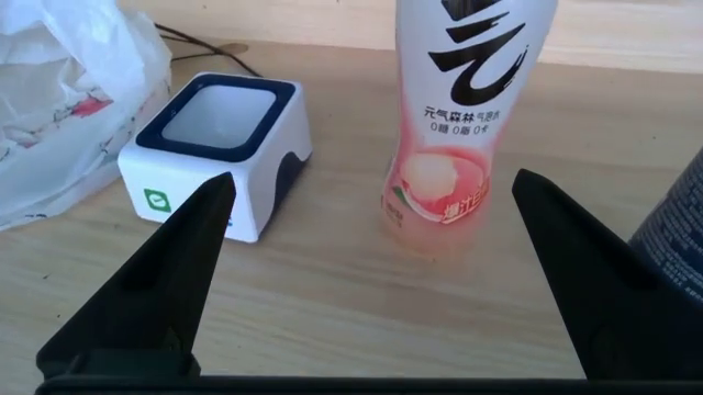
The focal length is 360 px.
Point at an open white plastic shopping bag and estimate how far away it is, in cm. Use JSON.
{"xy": [60, 110], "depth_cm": 37.6}
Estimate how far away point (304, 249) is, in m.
0.239
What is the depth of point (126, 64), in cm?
35.8
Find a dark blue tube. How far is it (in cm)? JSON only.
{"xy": [679, 225], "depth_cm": 17.5}
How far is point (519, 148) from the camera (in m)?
0.338
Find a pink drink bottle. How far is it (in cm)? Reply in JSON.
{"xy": [467, 121], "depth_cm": 16.3}
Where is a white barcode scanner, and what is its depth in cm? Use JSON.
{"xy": [220, 154], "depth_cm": 21.4}
